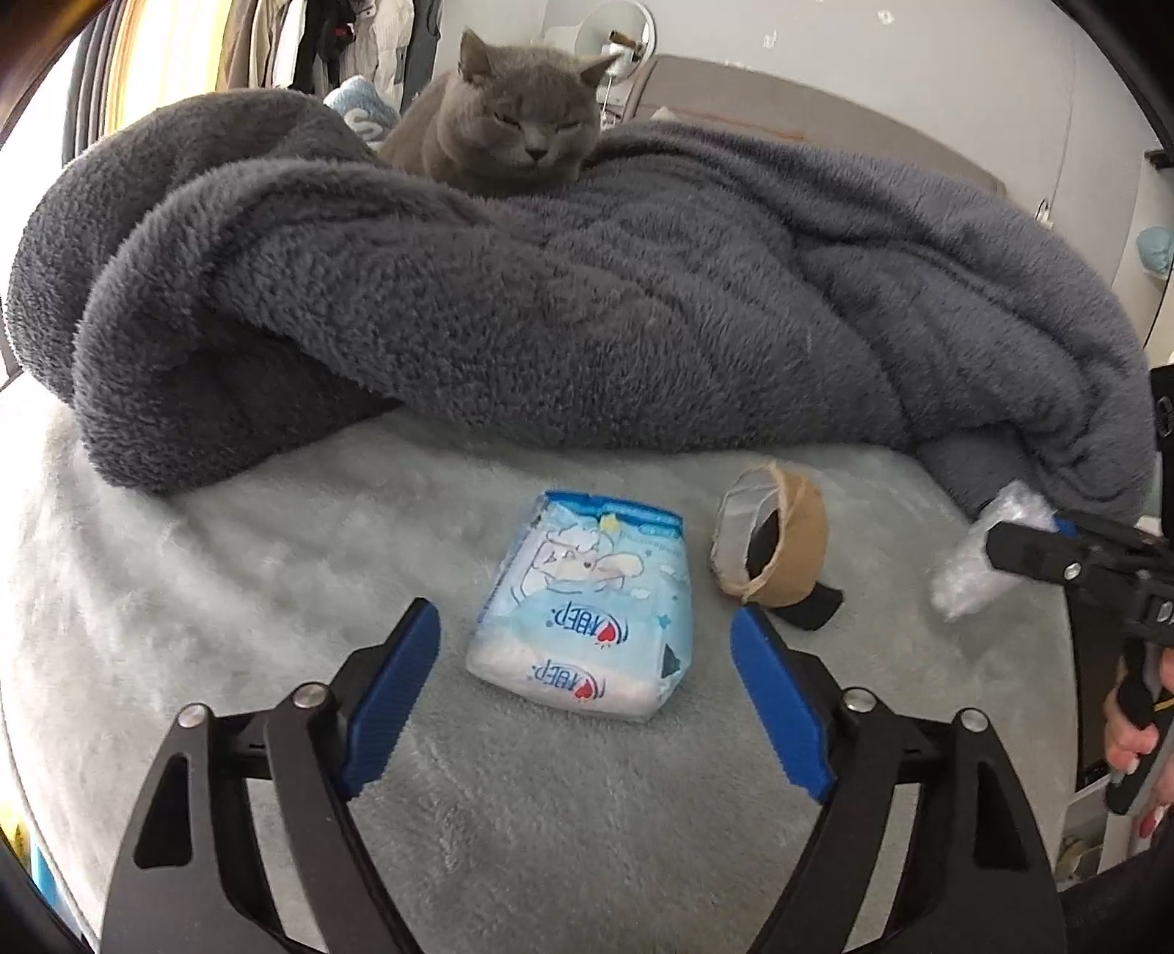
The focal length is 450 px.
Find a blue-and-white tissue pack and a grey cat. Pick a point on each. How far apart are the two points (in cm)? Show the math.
Blue-and-white tissue pack: at (584, 621), depth ≈ 11.8 cm
Grey cat: at (507, 118), depth ≈ 19.8 cm
Difference across the image ≈ 25.8 cm
Depth difference = 19.8 - 11.8 = 8.0 cm
Total distance = √(difference across the image² + depth difference²) = √(25.8² + 8.0²) = 27.0 cm
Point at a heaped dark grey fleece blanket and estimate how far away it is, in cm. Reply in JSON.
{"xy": [588, 294], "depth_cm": 17.3}
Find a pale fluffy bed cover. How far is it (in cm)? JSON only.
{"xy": [221, 588], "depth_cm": 10.9}
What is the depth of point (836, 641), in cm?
14.2
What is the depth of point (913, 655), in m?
0.139
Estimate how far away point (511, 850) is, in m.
0.080
